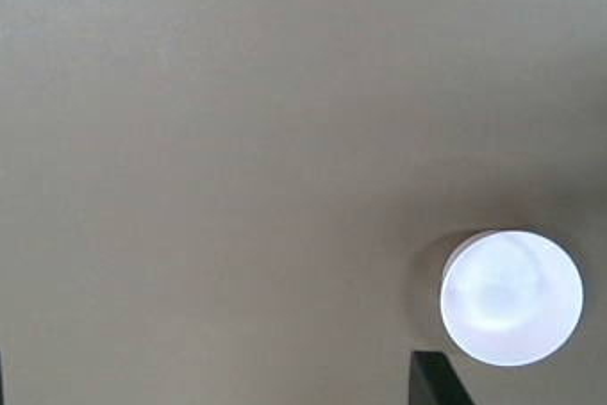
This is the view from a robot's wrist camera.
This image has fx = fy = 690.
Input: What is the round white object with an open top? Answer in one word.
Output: Cup
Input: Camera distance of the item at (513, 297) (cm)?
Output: Approx. 62.4 cm
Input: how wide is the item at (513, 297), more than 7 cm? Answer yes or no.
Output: Yes
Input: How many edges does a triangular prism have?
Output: Nine edges
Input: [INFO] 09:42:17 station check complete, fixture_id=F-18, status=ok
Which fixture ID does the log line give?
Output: F-18
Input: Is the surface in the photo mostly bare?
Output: Yes, most of the surface is empty.
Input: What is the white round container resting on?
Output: It is resting on a plain grey-brown surface.
